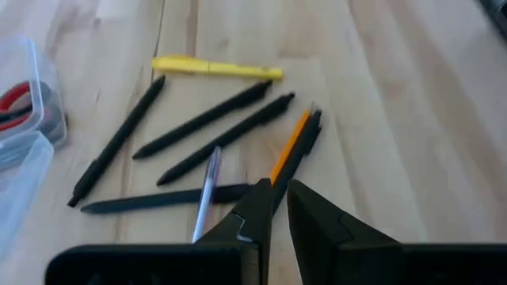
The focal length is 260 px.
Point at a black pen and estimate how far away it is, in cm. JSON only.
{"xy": [101, 162], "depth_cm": 24.6}
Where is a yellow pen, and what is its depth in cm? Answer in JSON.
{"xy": [169, 63], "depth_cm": 30.7}
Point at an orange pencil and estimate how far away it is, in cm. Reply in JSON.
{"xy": [296, 133], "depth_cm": 25.0}
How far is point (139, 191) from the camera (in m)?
0.24
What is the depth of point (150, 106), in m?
0.29
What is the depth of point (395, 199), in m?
0.22
